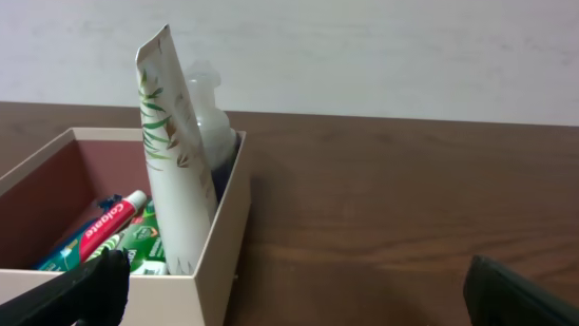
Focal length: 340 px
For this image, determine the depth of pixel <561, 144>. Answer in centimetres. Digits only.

52.2

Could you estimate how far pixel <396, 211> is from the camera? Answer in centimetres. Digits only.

38.7

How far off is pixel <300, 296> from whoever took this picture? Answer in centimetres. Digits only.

29.2

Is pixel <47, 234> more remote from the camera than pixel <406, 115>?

Nope

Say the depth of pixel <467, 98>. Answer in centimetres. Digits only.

57.5

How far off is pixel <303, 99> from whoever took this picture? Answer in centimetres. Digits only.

60.6

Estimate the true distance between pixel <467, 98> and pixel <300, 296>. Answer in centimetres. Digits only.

46.6

